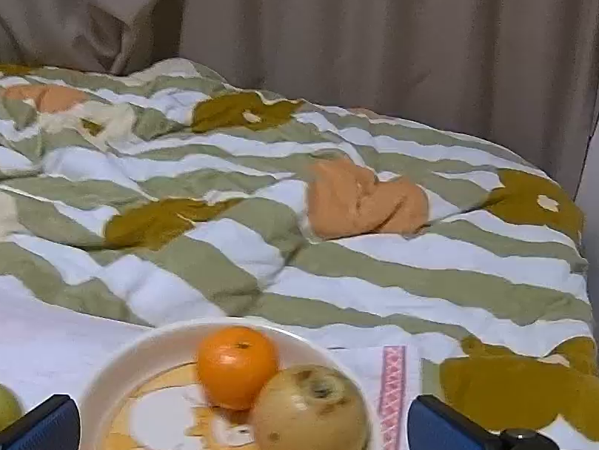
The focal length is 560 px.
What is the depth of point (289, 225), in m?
0.840
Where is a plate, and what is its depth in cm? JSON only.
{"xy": [114, 399], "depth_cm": 37.5}
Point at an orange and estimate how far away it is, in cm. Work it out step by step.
Location: (235, 366)
Edges: (207, 401), (257, 330)
Size in the image = sqrt((257 - 207)^2 + (401 - 330)^2) = 87 px
Real size ≈ 5.9 cm
Distance = focal length * real size / size in the image = 560 * 5.9 / 87 = 38.0 cm
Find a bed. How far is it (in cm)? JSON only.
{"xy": [306, 229], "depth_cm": 86.3}
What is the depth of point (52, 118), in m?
1.105
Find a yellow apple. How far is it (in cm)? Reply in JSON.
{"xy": [311, 422], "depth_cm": 30.6}
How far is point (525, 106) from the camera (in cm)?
125.5
